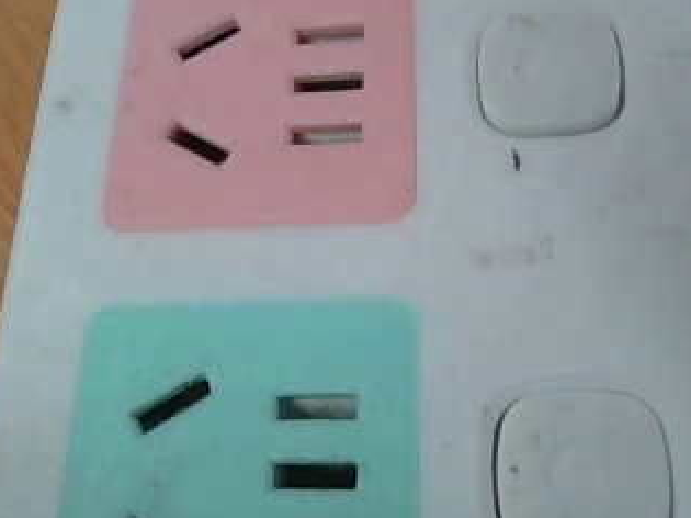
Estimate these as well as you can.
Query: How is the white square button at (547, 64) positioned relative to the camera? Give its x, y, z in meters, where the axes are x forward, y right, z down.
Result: [0.091, 0.020, -0.016]
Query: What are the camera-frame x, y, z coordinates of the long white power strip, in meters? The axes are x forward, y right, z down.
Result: [0.079, 0.002, 0.020]
